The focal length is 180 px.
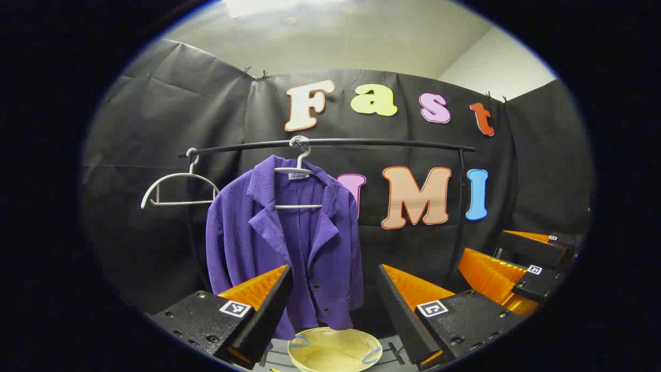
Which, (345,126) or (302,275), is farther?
(345,126)

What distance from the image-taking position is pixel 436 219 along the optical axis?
2.064 ft

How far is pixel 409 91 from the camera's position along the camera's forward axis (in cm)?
68.9

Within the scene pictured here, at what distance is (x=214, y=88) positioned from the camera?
57.0 centimetres

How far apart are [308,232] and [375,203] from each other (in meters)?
0.354

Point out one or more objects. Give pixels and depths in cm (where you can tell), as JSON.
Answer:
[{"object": "white hanger", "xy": [298, 171]}, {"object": "pale round laundry hamper", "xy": [335, 352]}, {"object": "black rail", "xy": [337, 142], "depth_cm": 38.9}, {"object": "purple ribbed jacket", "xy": [285, 245], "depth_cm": 29.2}]

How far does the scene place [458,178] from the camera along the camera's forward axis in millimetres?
632

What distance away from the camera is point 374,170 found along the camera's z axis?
2.257ft

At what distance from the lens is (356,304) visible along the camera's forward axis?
1.623 ft

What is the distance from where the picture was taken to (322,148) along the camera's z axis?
737mm

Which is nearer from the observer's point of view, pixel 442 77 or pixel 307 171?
pixel 307 171

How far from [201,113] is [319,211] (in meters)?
0.689

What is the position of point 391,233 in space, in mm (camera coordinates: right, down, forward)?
(250, 219, 653)

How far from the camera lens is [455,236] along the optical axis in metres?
0.621

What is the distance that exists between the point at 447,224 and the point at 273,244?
0.723m

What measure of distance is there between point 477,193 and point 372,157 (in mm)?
549

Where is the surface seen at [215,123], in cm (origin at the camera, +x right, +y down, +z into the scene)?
(-52.8, -32.8, 61.7)

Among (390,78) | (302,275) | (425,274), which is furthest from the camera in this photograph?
(390,78)
